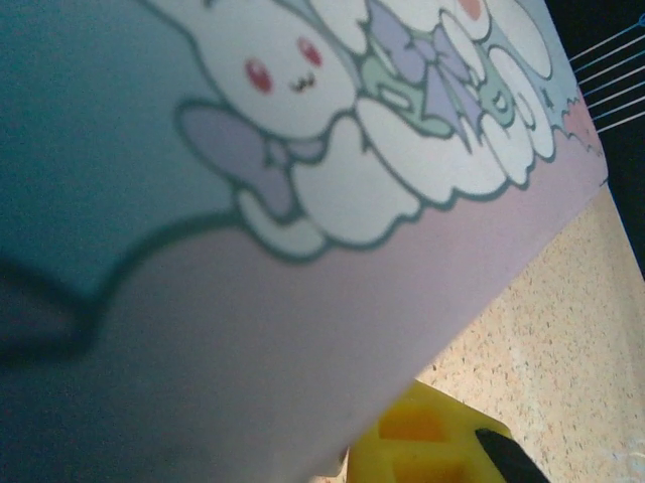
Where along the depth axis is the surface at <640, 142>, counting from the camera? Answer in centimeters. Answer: 50.8 cm
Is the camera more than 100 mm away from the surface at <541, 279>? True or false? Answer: true
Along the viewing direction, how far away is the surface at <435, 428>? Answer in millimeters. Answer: 64 mm
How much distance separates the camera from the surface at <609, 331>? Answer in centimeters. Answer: 31.7 cm
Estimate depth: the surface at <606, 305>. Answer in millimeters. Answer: 331 mm
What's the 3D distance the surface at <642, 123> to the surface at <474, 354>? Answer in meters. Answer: 0.523 m
